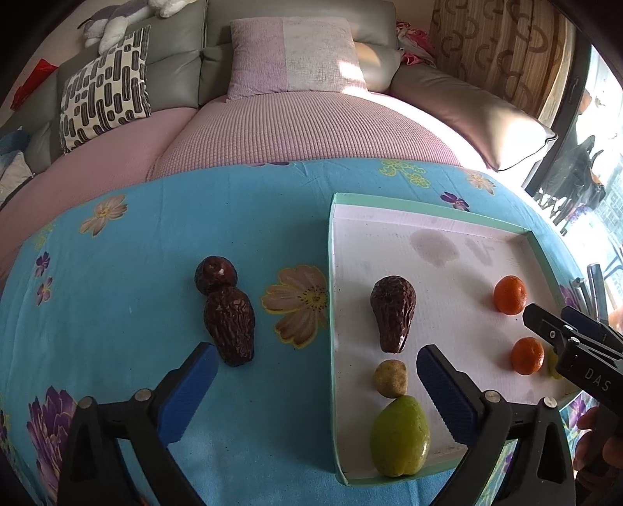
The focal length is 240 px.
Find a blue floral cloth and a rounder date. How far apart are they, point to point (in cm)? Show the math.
Blue floral cloth: at (129, 311), depth ≈ 16.4 cm
Rounder date: at (215, 274), depth ≈ 15.6 cm
Gap across the image ≈ 10.3 cm
Depth gap = 16.4 - 15.6 = 0.8 cm
Distance = √(gap across the image² + depth gap²) = √(10.3² + 0.8²) = 10.3 cm
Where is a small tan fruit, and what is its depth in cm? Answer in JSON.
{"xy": [391, 378], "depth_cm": 13.4}
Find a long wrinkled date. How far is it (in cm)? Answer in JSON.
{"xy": [231, 325], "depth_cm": 14.8}
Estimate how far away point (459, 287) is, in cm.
20.1
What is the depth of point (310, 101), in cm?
44.3
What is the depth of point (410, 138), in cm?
39.2
